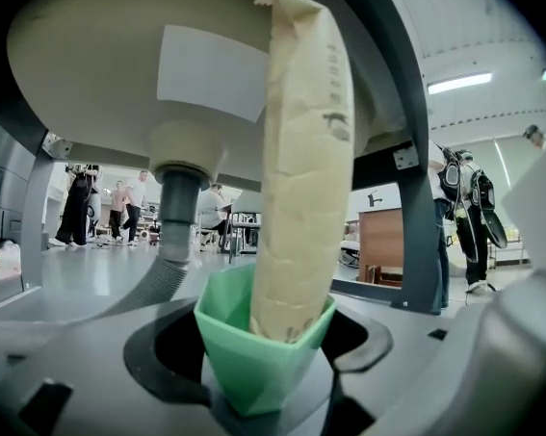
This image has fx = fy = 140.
measured depth of the spot at pixel 197,127 ... 0.11 m
the spot at pixel 386,270 depth from viewpoint ... 1.19 m
dist the spot at pixel 144,162 to the spot at pixel 197,127 ... 0.22 m
further back: the spot at pixel 259,147 or the spot at pixel 184,134 ... The spot at pixel 259,147
closer: the spot at pixel 144,162 or the spot at pixel 204,142 ... The spot at pixel 204,142
sensor-to-spot at pixel 187,234 distance ... 0.13 m
the spot at pixel 187,234 to the spot at pixel 184,134 dist ... 0.09 m
